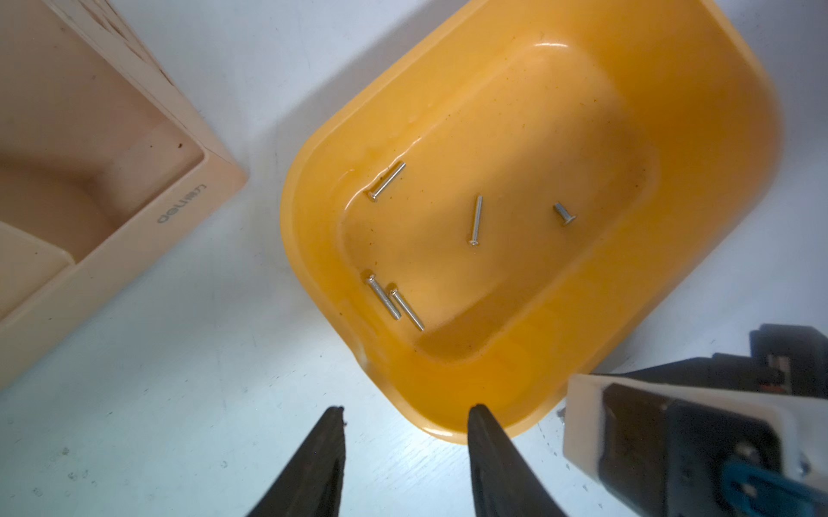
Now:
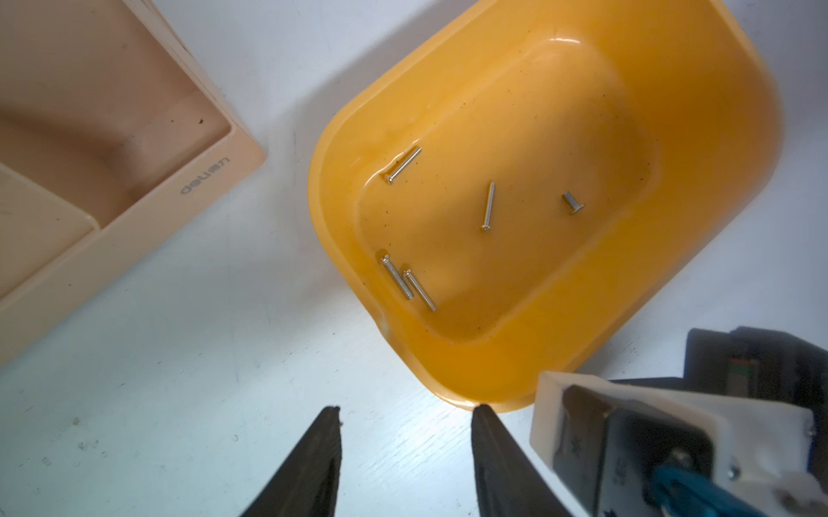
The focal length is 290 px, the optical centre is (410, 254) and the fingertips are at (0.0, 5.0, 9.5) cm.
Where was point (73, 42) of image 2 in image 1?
[36, 77]
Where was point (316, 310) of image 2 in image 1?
[301, 333]
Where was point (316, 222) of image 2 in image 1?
[289, 249]
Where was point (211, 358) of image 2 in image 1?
[197, 384]
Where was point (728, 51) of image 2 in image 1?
[722, 54]
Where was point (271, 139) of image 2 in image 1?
[253, 160]
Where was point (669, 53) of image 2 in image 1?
[661, 56]
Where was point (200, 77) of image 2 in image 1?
[169, 105]
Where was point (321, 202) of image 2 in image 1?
[294, 229]
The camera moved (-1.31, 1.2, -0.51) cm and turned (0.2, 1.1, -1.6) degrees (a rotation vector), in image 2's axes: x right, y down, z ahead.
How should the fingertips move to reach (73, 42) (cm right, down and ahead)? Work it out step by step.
Same point in image 1: (36, 77)
Lens distortion: small
Without the rotation = (36, 77) rotated by (-0.2, -1.1, 1.6) degrees = (27, 63)
Parallax in x = 27 - 73 = -46 px
Pixels from centre = 27 - 410 = -383 px
Depth = (focal length · move right - pixels from centre · move ahead) / parallax = (290 · (-1.31) - (-383) · (-0.51)) / (-46) = (-379.9 - 195.33) / (-46) = -575.23 / (-46) = 12.5 cm
Right of the camera ≈ -14.6 cm
Down from the camera ≈ -8.6 cm
Offset = (right, down, depth) - fingertips = (-14.6, -8.6, 12.5) - (0.0, 5.0, 9.5) = (-14.6, -13.6, 3.0) cm
Between the fingers? no
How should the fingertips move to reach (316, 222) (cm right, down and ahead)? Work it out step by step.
Same point in image 1: (289, 249)
Lens distortion: small
Without the rotation = (289, 249) rotated by (-0.2, -1.1, 1.6) degrees = (283, 246)
Parallax in x = 283 - 316 = -33 px
Pixels from centre = 283 - 410 = -127 px
Depth = (focal length · move right - pixels from centre · move ahead) / parallax = (290 · (-1.31) - (-127) · (-0.51)) / (-33) = (-379.9 - 64.77) / (-33) = -444.67 / (-33) = 13.5 cm
Right of the camera = (x - centre x) · depth / focal length = (316 - 410) · 13.5 / 290 = -4.4 cm
Down from the camera = (y - centre y) · depth / focal length = (222 - 254) · 13.5 / 290 = -1.5 cm
Offset = (right, down, depth) - fingertips = (-4.4, -1.5, 13.5) - (0.0, 5.0, 9.5) = (-4.4, -6.5, 4.0) cm
Between the fingers? no
